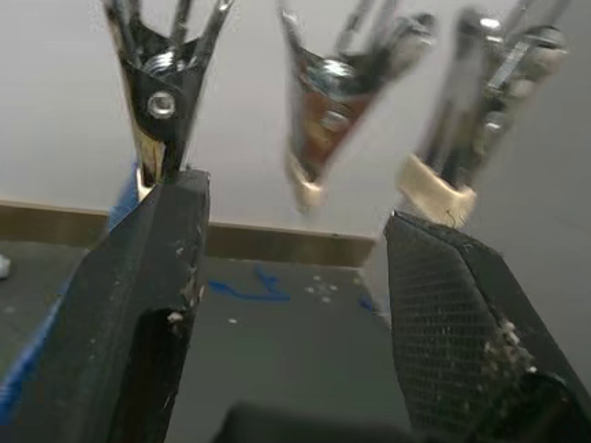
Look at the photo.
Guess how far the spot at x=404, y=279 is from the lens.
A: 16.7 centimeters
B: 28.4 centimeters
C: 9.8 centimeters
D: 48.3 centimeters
C

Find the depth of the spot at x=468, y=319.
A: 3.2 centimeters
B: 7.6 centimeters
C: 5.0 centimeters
B

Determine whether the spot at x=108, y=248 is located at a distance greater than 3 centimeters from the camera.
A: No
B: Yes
B

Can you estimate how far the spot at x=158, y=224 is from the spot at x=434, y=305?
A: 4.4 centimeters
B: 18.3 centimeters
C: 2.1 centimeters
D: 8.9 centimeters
A

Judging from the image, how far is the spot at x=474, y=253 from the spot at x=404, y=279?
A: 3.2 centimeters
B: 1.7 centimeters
B

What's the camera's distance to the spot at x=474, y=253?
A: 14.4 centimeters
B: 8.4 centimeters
B

